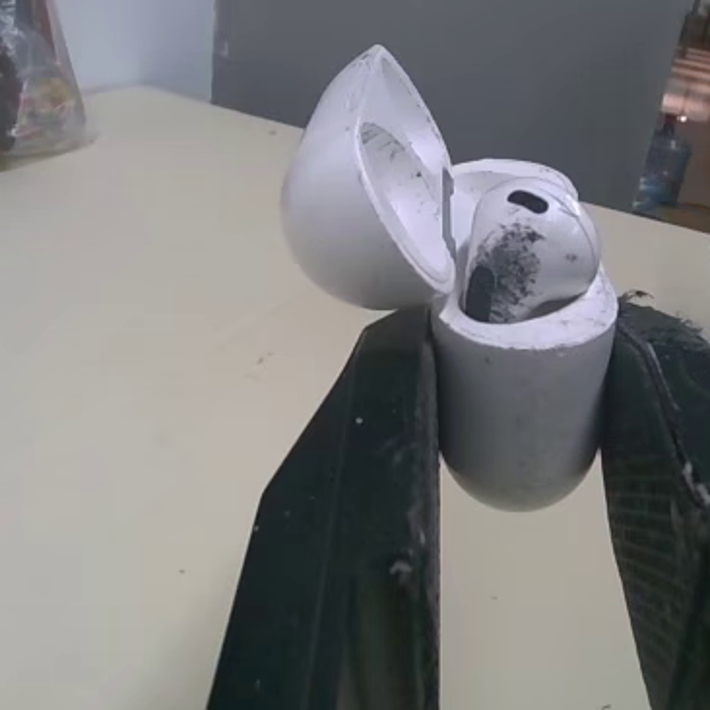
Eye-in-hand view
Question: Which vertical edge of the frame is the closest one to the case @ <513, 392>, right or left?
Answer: right

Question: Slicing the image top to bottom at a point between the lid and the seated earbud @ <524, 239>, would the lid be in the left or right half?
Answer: left

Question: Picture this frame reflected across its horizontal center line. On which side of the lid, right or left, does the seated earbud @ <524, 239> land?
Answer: right

